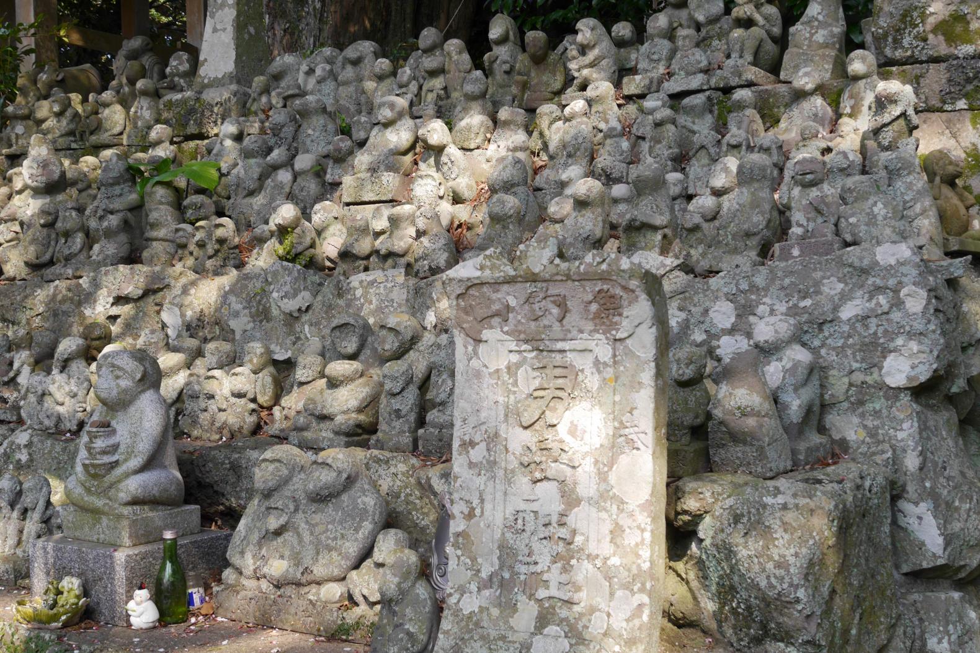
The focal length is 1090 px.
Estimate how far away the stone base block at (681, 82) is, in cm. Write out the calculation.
Edge pixels: (661, 87), (708, 80)
Physical size ≈ 34.1 cm
Size in the image = √((708 − 661)² + (87 − 80)²) = 48 px
Distance from the camera = focal length × physical size ÷ size in the image = 1090 × 34.1 ÷ 48 = 774.4 cm
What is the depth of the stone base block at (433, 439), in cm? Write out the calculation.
Edge pixels: (417, 441), (452, 441)
Physical size ≈ 17.4 cm
Size in the image = 452 − 417 = 35 px
Distance from the camera = focal length × physical size ÷ size in the image = 1090 × 17.4 ÷ 35 = 541.9 cm
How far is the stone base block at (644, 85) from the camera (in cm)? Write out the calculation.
Edge pixels: (621, 85), (661, 84)
Physical size ≈ 29.6 cm
Size in the image = √((661 − 621)² + (85 − 84)²) = 40 px
Distance from the camera = focal length × physical size ÷ size in the image = 1090 × 29.6 ÷ 40 = 806.6 cm
